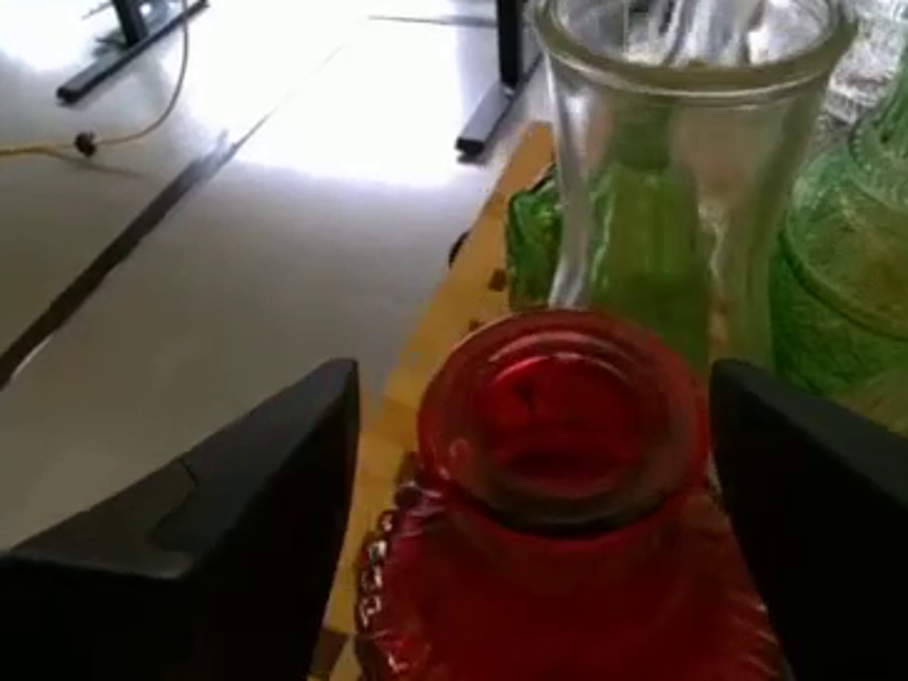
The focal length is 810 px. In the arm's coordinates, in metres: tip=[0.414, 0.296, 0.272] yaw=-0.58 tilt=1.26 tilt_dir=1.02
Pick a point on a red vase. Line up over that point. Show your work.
Red vase: pixel (562, 467)
Going straight down, the gripper lands at: (531, 391)
Error right in the picture ≈ 0.003 m
Error up in the picture ≈ -0.019 m
Picture right, in the arm's axes = (cos(yaw), sin(yaw)) = (cos(-0.58), sin(-0.58)) = (0.836, -0.548)
Picture up, in the arm's axes = (-sin(yaw), cos(yaw)) = (0.548, 0.836)
Move = error right × picture right + error up × picture up = 0.003 × (0.836, -0.548) + (-0.019) × (0.548, 0.836) = (-0.008, -0.018) m
New position = tip + move = (0.414, 0.296) + (-0.008, -0.018) = (0.406, 0.278) m
Length of the move = √((-0.008)² + (-0.018)²) = 0.01970 m
Lined up to begin with (within 0.02 m)? 0.01970 < 0.02, so yes
